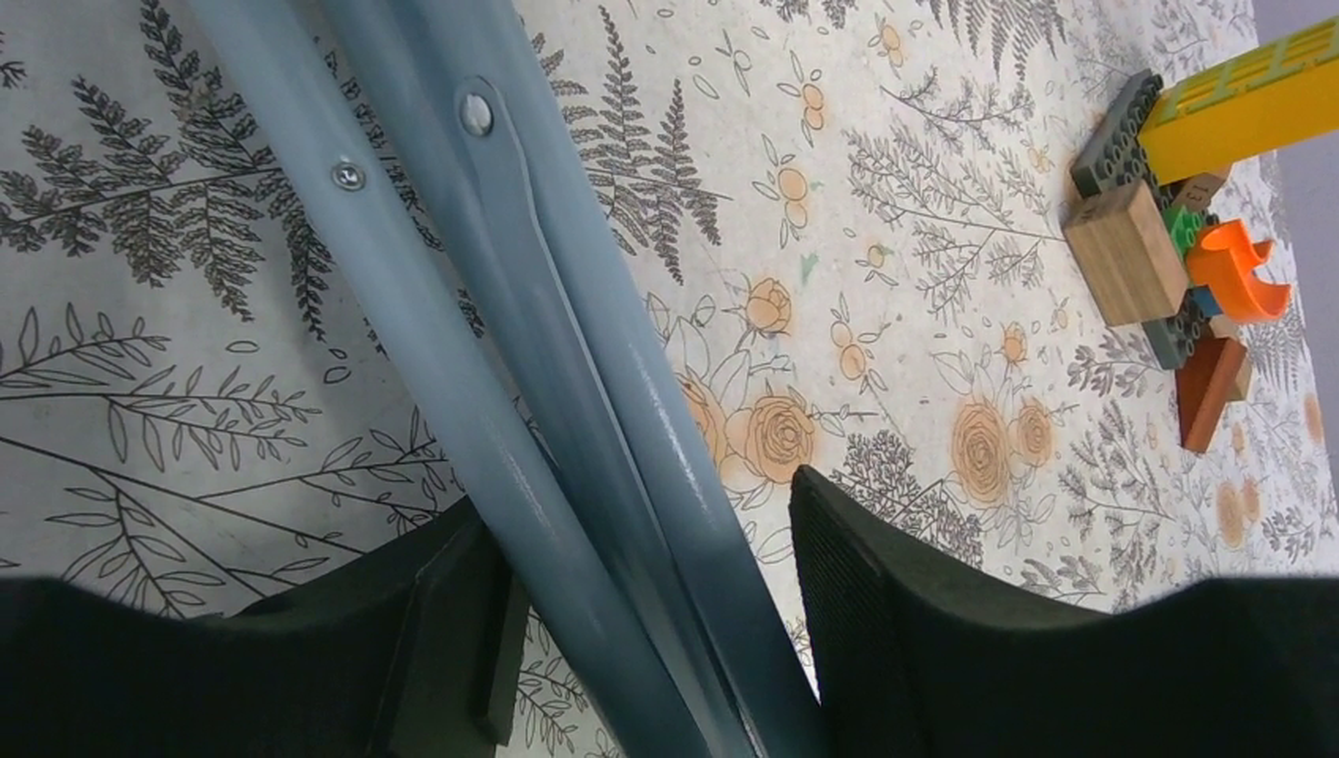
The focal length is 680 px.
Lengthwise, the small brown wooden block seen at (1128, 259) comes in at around six centimetres.
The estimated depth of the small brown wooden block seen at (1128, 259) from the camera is thirty-one centimetres.
